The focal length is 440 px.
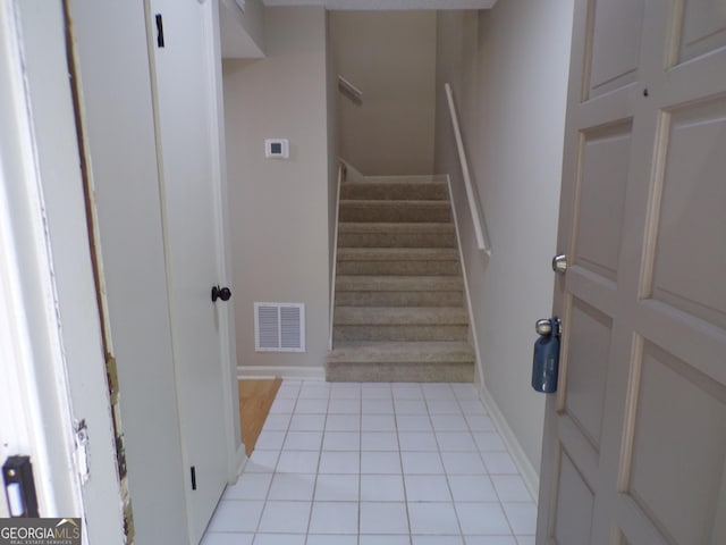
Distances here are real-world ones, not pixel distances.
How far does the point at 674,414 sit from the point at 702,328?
0.17m

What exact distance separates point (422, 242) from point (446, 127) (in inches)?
45.7

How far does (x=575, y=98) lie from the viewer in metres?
1.16

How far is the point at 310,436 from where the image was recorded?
248cm

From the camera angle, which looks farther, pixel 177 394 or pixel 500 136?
pixel 500 136

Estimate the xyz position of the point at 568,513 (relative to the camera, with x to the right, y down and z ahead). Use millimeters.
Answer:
(560, 655, 1202)

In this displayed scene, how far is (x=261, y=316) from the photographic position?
3.17 m

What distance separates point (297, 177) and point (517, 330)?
1700 mm

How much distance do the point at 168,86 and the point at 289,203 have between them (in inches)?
63.7

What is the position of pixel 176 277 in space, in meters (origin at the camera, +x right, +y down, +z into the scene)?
(-0.60, 0.02, 1.42)

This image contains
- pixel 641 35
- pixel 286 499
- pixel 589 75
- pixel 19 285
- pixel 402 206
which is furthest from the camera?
pixel 402 206

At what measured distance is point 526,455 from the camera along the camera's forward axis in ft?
6.88

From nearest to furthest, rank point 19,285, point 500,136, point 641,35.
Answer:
point 19,285, point 641,35, point 500,136

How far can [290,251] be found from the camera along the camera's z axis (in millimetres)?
3070

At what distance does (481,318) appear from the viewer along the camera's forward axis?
2980mm

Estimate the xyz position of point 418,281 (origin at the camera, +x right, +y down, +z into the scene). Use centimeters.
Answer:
(45, 7, 359)

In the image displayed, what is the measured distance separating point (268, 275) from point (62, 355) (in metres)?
2.62

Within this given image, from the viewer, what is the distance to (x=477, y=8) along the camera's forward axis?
2.68 metres

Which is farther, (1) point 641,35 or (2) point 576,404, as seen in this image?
(2) point 576,404

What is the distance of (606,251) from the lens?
3.30 feet

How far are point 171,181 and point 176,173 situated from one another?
0.05m

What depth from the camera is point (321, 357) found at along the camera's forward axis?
3215 millimetres
